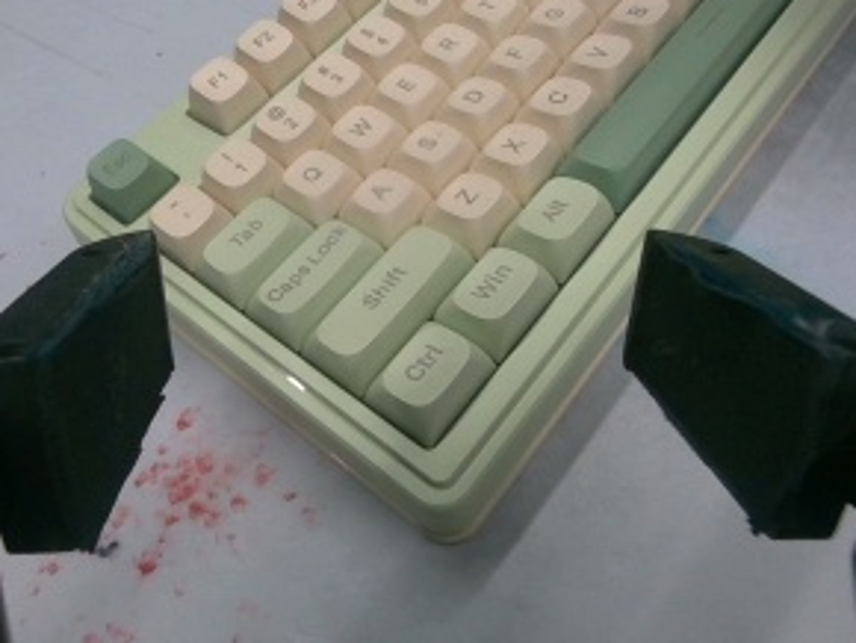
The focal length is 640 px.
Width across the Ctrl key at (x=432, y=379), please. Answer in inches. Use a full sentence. A grasp on the Ctrl key at (x=432, y=379) requires a jaw opening of about 0.7 inches.
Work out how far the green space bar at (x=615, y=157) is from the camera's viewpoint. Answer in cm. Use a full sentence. In this image, the depth of the green space bar at (x=615, y=157) is roughly 14.6 centimetres.
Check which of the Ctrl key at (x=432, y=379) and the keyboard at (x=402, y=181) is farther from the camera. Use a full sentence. In this photo, of the Ctrl key at (x=432, y=379) and the keyboard at (x=402, y=181), the more distant one is the keyboard.
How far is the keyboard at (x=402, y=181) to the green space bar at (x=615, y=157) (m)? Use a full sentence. The distance separating the keyboard at (x=402, y=181) and the green space bar at (x=615, y=157) is roughly 0.049 metres.
